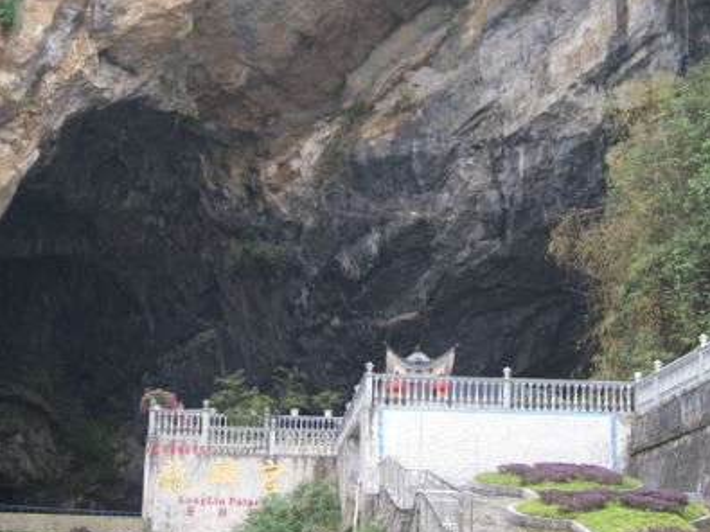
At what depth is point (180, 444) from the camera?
25853 millimetres

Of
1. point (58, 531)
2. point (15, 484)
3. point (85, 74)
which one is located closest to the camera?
point (58, 531)

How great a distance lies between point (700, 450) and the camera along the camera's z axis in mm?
18481

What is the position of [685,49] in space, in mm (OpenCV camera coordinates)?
(6922, -4525, 28788)

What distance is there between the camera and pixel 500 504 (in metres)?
17.5

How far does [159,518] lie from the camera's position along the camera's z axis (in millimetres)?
25572

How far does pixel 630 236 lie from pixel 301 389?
9.93 meters

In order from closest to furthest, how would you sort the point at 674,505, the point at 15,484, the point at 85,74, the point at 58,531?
the point at 674,505 → the point at 58,531 → the point at 85,74 → the point at 15,484

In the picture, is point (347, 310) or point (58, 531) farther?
point (347, 310)

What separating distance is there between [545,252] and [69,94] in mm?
10732

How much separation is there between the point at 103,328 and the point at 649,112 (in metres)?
15.6

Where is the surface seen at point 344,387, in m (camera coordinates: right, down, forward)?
(-0.23, 2.82, 33.18)

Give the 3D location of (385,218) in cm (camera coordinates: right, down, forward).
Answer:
(69, -108, 3153)

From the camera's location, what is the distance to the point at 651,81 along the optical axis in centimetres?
2825

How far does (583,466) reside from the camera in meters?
19.9

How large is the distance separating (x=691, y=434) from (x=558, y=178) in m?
11.9

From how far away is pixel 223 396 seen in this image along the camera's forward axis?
90.4ft

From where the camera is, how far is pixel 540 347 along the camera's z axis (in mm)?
31985

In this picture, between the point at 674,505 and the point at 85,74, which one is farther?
the point at 85,74

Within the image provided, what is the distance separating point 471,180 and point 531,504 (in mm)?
14737

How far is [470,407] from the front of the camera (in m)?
21.3

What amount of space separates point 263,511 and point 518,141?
11413 mm
